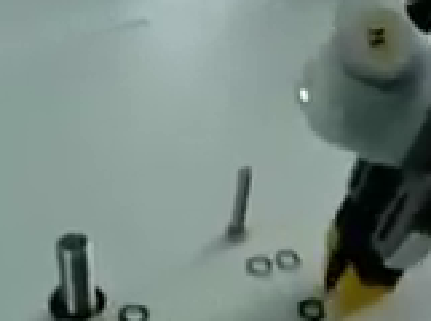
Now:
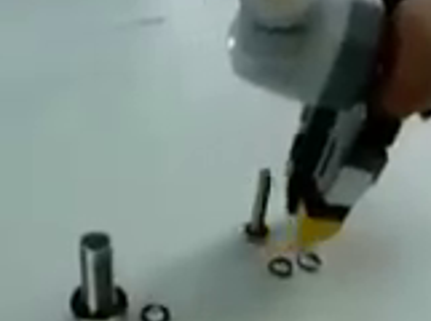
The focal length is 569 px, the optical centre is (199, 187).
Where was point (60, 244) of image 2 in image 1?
[38, 246]
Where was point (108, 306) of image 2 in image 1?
[87, 307]
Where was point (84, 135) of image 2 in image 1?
[63, 137]
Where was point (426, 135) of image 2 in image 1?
hidden
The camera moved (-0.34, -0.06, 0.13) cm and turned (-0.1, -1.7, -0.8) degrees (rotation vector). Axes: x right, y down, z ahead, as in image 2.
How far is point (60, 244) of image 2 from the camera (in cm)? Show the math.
Same point in image 1: (38, 246)
Lens distortion: too large to triangulate
Estimated depth ≈ 39.5 cm
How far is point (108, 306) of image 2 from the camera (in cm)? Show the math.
Same point in image 1: (87, 307)
Lens distortion: small
Without the rotation = (87, 307) rotated by (0.1, 1.7, 0.8) degrees = (103, 304)
Disparity in x = 103 - 108 = -5 px, too small to triangulate
Estimated depth ≈ 32.9 cm
